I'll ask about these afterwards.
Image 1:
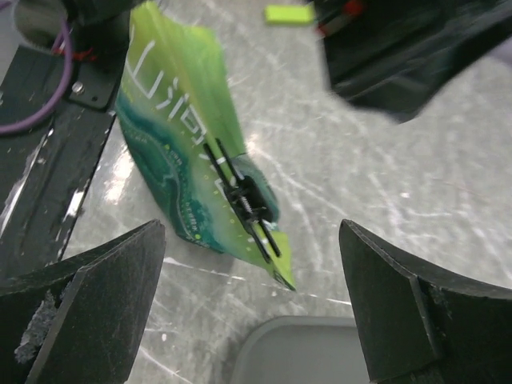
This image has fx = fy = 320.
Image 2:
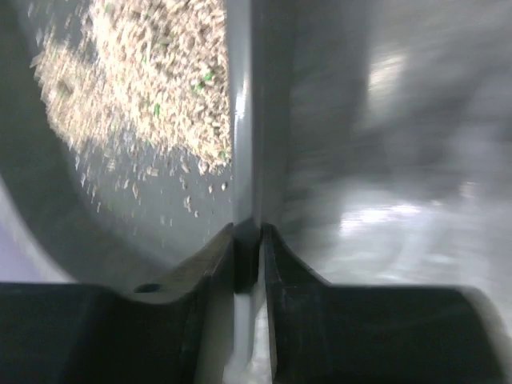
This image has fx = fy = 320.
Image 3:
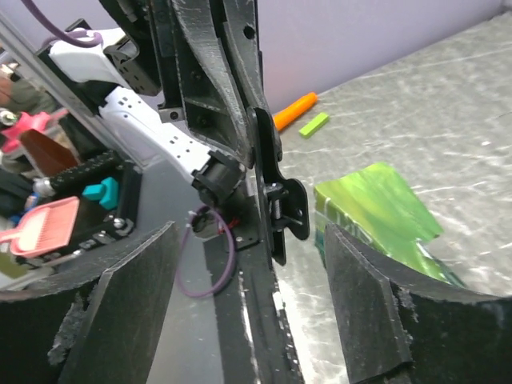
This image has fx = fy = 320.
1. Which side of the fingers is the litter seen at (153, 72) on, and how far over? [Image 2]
Around 6.0cm left.
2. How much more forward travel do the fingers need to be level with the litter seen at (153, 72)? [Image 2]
Around 9.2cm forward.
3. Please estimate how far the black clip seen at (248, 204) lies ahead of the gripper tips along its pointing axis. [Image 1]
It's 5.0cm.
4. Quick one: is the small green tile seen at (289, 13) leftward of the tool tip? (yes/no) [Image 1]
no
